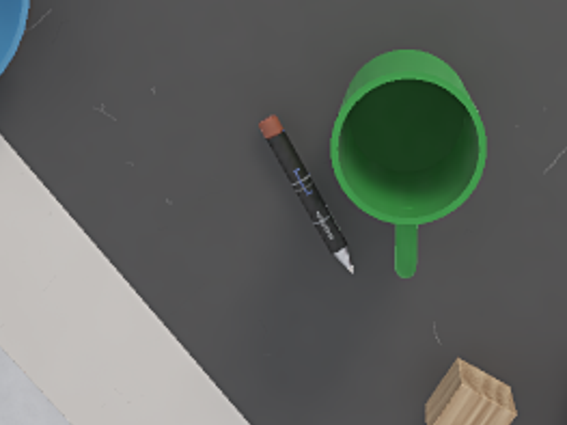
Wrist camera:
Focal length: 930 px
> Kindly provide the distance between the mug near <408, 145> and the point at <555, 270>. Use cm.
10.5cm
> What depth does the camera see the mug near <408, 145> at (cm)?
47.4cm
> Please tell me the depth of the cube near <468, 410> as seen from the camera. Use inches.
18.7in
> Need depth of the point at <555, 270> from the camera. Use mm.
486mm
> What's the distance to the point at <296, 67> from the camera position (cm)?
47.4cm
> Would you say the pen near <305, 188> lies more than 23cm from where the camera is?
Yes
